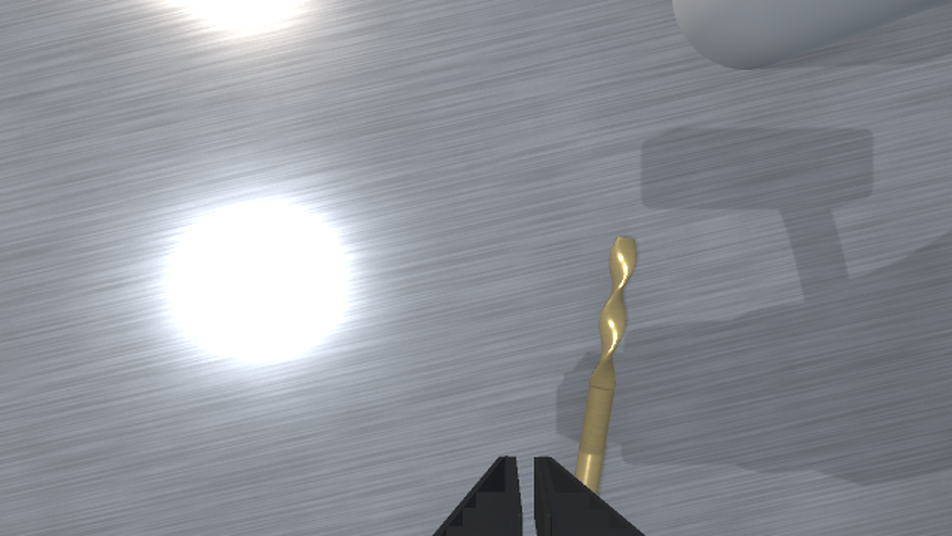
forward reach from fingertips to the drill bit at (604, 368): 1.9 inches
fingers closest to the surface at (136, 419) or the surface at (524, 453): the surface at (524, 453)
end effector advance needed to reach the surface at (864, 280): 2.4 inches
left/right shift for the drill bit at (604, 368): right 1.3 inches
